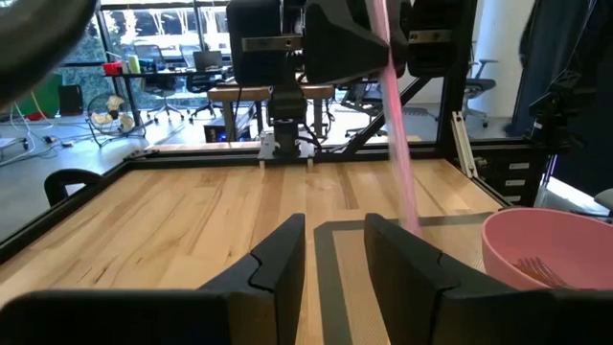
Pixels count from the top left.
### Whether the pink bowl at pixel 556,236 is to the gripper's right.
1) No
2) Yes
2

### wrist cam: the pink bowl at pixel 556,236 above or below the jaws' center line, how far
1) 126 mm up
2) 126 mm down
2

